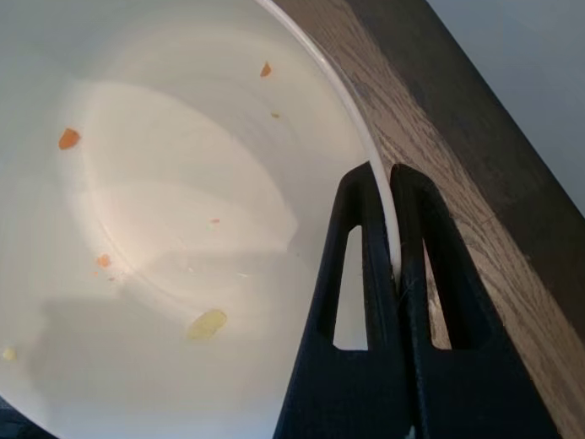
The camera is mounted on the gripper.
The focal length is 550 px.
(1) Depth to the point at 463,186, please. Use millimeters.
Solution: 699 millimeters
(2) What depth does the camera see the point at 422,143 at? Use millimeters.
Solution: 714 millimeters
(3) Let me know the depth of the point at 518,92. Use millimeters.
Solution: 553 millimeters
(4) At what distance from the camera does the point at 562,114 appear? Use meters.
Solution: 0.501 meters
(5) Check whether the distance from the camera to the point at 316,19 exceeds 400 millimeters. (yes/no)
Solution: yes
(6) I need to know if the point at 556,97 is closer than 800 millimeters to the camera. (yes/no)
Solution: yes
